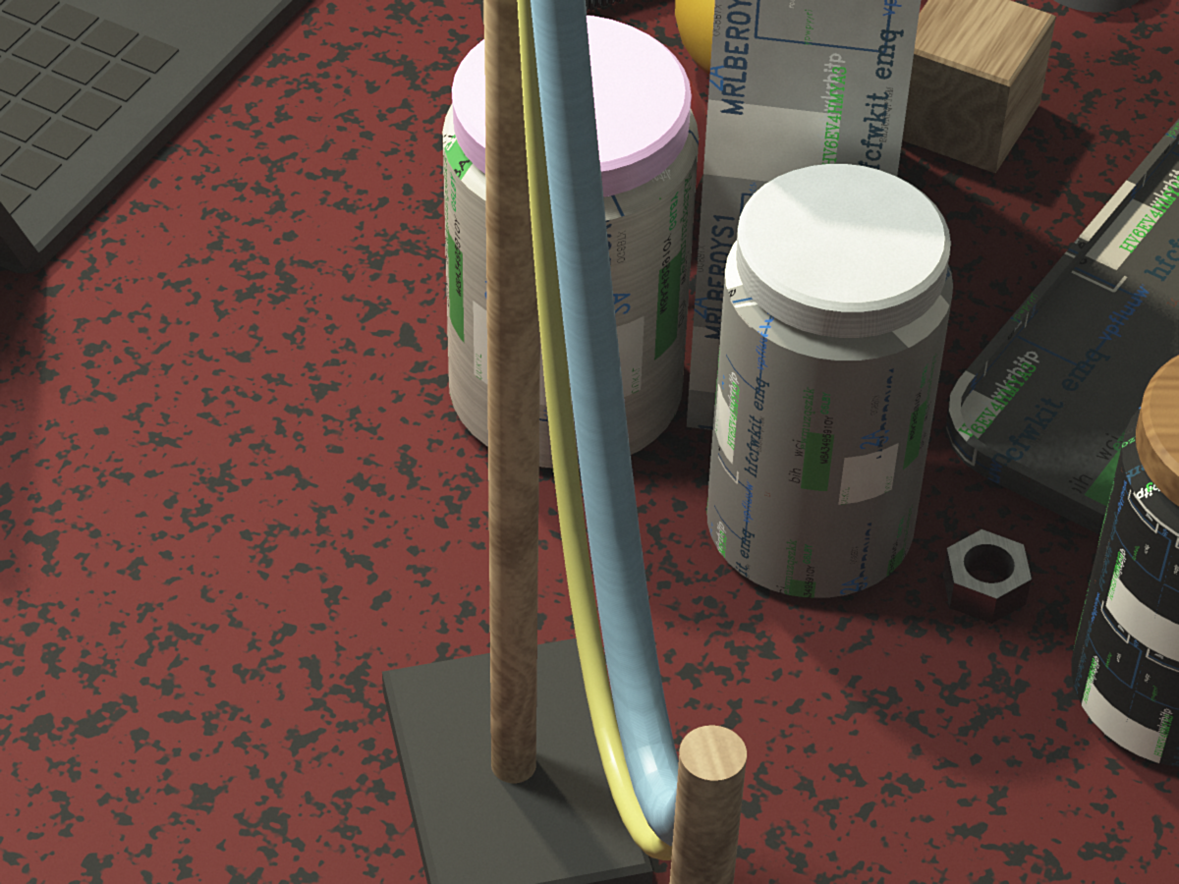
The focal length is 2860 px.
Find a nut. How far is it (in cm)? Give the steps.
Position in the image: (993, 560)
Edges: (945, 561), (1028, 591)
Size in the image = sqrt((1028 - 945)^2 + (591 - 561)^2) = 88 px
Real size ≈ 2.8 cm
Depth = focal length * real size / size in the image = 2860 * 2.8 / 88 = 91.0 cm
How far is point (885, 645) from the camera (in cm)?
93.8
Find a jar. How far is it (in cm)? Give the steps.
Position in the image: (827, 378)
Edges: (718, 363), (935, 397)
Size in the image = sqrt((935 - 718)^2 + (397 - 363)^2) = 220 px
Real size ≈ 6.8 cm
Depth = focal length * real size / size in the image = 2860 * 6.8 / 220 = 88.4 cm
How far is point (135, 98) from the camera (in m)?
1.093
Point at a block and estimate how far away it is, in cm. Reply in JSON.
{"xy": [976, 78], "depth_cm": 106.3}
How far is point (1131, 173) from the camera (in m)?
1.094
